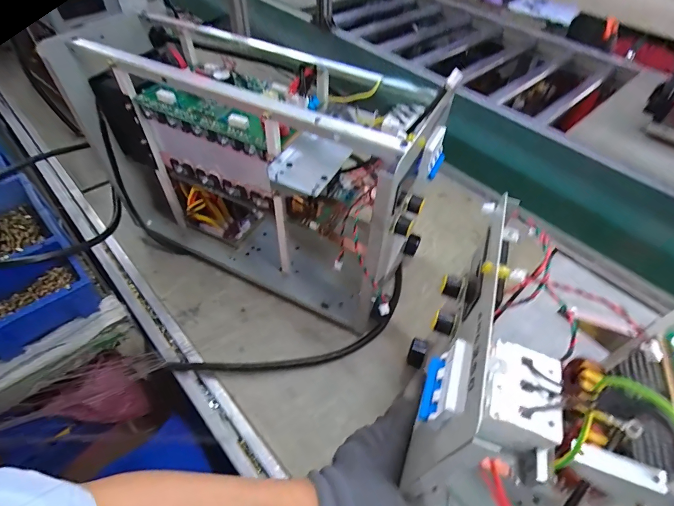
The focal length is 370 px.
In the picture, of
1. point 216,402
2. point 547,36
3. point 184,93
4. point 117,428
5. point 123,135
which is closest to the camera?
point 184,93

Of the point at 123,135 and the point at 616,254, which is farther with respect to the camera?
the point at 616,254

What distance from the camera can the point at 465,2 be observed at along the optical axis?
1.515 meters

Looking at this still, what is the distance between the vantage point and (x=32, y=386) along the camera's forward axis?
0.486m

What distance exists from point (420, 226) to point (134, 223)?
0.517 m

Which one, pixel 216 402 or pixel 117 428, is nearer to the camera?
pixel 216 402

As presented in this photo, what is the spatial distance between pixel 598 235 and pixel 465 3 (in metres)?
1.169

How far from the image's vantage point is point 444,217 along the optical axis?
27.87 inches

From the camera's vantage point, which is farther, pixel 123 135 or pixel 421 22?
pixel 421 22

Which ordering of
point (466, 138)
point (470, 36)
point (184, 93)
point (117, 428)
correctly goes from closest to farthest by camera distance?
1. point (184, 93)
2. point (117, 428)
3. point (466, 138)
4. point (470, 36)

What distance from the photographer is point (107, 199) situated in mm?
755

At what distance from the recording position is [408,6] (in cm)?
160.2

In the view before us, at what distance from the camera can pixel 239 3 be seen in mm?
976

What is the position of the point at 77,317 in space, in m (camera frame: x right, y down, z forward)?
(-0.368, 0.092, 0.523)

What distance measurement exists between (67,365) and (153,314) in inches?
4.79

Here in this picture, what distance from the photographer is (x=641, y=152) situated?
95.3 cm

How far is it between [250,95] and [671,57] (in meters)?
2.053

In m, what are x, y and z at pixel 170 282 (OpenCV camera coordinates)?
(-0.269, 0.048, 0.593)

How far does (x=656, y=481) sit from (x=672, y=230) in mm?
849

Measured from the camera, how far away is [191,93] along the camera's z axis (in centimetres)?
44.6

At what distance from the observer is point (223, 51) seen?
21.55 inches

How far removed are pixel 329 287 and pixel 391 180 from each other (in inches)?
10.90

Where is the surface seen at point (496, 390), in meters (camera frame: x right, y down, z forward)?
(0.102, 0.088, 0.233)
